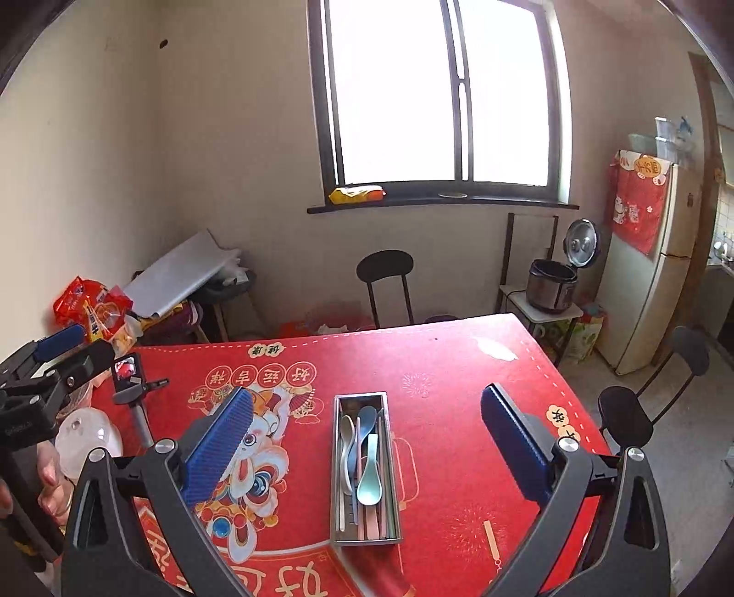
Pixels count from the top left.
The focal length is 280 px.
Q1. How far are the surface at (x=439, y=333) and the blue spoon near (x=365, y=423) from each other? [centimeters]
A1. About 33.7 cm

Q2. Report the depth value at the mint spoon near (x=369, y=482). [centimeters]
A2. About 37.5 cm

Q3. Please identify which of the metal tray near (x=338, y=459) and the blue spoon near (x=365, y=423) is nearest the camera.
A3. The metal tray

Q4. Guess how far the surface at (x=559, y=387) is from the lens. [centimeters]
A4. About 50.5 cm

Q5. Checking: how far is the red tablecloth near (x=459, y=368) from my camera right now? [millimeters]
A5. About 610 mm

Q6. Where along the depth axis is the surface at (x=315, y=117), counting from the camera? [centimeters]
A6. About 107.3 cm

